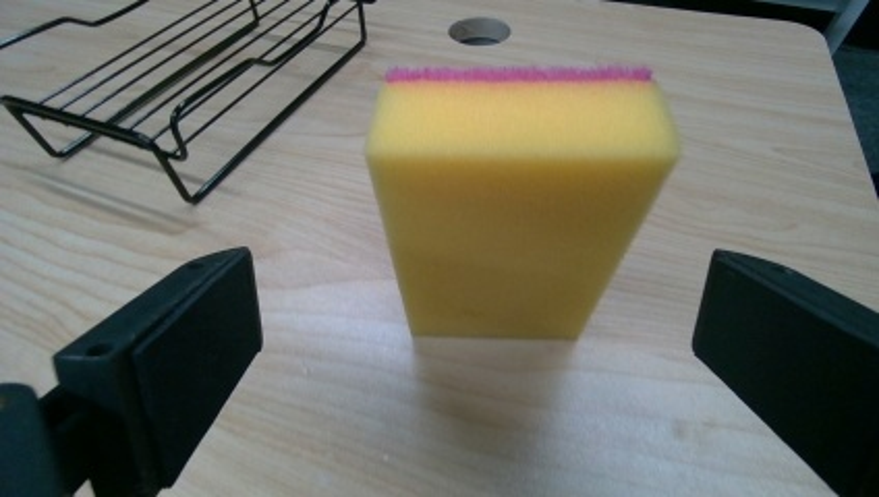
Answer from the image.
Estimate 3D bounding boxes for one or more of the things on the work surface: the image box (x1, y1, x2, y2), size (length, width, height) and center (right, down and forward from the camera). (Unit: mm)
yellow sponge: [367, 68, 678, 338], [67, 28, 109], [20, 1, 146] mm

